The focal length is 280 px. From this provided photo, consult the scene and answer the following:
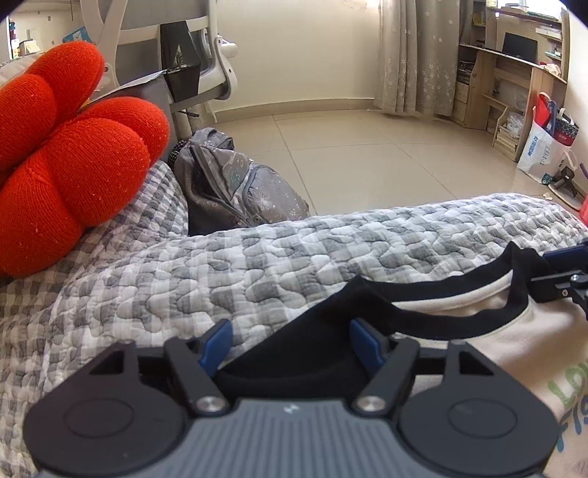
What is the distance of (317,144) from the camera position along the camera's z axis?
1370 mm

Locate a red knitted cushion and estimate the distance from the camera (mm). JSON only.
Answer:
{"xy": [66, 154], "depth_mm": 204}

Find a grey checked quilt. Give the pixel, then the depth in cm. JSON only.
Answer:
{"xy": [239, 265], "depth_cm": 20.6}

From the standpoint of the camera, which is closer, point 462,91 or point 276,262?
point 276,262

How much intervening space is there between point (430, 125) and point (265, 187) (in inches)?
64.98

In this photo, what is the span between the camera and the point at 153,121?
0.300m

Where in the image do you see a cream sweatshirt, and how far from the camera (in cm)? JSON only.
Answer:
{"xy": [515, 342], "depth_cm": 11.8}

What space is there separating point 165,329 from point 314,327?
0.098 m

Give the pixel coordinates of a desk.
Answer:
[515, 74]

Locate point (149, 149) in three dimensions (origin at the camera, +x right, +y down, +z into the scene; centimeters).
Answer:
(-18.0, -14.1, 29.9)

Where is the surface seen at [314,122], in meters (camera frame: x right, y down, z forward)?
(0.157, -0.899, 1.646)

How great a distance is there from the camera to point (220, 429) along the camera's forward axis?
51 mm

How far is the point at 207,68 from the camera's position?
2.316ft

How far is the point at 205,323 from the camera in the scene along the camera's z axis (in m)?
0.171

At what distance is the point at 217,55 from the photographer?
2.325 feet

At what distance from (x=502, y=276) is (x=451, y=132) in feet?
6.345

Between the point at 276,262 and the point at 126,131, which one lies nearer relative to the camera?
the point at 276,262

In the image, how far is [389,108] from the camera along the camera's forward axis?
1.675 m

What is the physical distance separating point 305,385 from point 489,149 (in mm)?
2023

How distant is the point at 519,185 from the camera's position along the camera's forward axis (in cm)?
105.4

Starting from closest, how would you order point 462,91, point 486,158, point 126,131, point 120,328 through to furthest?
1. point 120,328
2. point 126,131
3. point 486,158
4. point 462,91
